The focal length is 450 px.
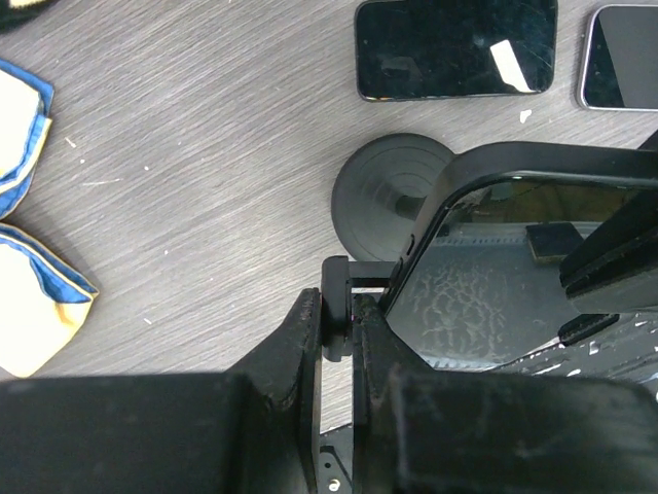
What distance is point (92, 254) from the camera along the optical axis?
1.313 ft

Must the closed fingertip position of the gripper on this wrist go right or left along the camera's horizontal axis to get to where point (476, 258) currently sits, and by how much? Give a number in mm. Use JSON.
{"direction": "right", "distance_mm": 36}

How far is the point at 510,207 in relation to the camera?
92 millimetres

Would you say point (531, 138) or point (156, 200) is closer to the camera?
point (531, 138)

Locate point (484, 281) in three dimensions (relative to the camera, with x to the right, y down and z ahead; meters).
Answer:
(0.044, 0.010, 0.125)

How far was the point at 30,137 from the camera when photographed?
35.8 cm

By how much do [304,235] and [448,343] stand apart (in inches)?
9.20

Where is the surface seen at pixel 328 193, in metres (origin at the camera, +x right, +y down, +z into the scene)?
(0.000, -0.044, 0.368)

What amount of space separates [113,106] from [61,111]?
0.05m

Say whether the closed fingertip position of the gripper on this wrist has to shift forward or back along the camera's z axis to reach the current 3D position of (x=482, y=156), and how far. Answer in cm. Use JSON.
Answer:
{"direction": "back", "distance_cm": 6.8}

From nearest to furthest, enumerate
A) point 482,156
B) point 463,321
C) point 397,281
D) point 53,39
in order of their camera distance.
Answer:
1. point 482,156
2. point 397,281
3. point 463,321
4. point 53,39

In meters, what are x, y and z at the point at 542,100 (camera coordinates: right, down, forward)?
(0.164, -0.113, 0.335)

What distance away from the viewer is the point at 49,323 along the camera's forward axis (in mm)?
383

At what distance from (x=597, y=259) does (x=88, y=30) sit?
15.61 inches

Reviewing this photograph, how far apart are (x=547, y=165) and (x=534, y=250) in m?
0.04

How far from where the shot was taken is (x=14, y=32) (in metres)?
0.36

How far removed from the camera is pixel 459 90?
0.33 m

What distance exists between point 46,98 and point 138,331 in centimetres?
21.2

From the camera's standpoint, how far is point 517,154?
7.8cm

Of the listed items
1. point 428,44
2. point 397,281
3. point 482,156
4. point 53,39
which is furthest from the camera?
point 53,39

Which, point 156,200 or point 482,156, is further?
point 156,200

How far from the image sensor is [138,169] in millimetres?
377

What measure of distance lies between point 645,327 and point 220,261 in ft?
1.22

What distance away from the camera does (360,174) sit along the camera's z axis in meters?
0.35

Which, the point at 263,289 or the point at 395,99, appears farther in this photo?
the point at 263,289

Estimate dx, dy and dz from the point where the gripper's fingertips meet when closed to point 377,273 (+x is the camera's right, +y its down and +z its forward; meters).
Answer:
(0.013, -0.011, -0.015)

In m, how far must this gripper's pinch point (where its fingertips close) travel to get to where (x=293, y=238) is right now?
0.23
